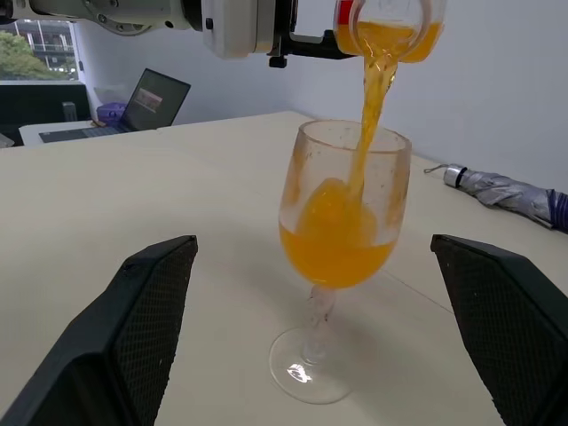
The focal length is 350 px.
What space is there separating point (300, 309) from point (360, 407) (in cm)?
9.7

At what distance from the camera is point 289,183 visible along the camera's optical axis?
0.20m

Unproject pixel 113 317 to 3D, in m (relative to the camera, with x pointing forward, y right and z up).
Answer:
(0.062, -0.030, -0.019)

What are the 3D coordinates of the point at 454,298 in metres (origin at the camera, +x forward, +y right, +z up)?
(0.093, 0.046, -0.023)

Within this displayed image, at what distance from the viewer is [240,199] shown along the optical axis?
1.629 ft

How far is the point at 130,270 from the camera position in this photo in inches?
2.93

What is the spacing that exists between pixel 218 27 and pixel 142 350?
0.17 metres

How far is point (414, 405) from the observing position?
0.24 meters

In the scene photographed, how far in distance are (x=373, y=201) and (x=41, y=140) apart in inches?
42.76

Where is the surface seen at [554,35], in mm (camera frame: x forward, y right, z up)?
(518, 404, 264)

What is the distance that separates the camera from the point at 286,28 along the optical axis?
213 mm

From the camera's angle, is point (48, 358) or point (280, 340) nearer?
point (48, 358)

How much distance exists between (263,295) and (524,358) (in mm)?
271

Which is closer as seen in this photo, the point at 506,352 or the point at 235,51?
the point at 506,352

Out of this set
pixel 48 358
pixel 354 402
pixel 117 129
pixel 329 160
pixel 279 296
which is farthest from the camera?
pixel 117 129

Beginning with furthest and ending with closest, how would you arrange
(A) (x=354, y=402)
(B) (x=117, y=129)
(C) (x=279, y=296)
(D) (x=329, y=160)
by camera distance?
(B) (x=117, y=129) → (C) (x=279, y=296) → (A) (x=354, y=402) → (D) (x=329, y=160)

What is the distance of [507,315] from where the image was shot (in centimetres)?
7.1

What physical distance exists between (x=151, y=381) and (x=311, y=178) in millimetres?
134

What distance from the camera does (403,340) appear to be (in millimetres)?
289

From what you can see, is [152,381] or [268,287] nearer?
[152,381]

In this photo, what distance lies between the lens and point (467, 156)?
65.3cm

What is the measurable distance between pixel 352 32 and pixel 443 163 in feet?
1.88

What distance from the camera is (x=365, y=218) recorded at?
0.618ft
